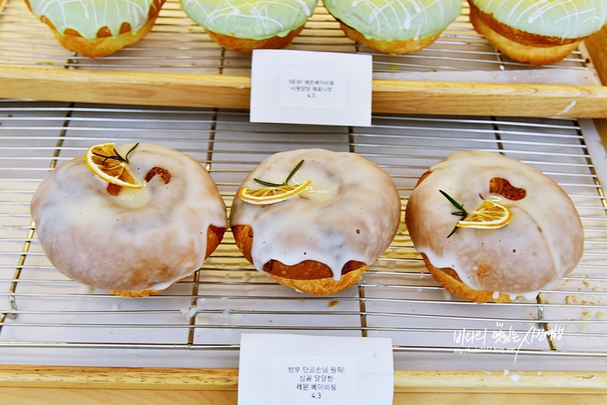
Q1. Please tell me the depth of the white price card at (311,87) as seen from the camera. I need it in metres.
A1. about 0.53 metres

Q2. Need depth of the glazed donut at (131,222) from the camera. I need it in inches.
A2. about 18 inches

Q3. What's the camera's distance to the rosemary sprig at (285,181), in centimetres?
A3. about 48 centimetres

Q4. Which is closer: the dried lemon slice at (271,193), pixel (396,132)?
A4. the dried lemon slice at (271,193)

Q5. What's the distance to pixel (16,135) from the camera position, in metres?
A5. about 0.59 metres

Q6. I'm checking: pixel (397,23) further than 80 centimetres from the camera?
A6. no

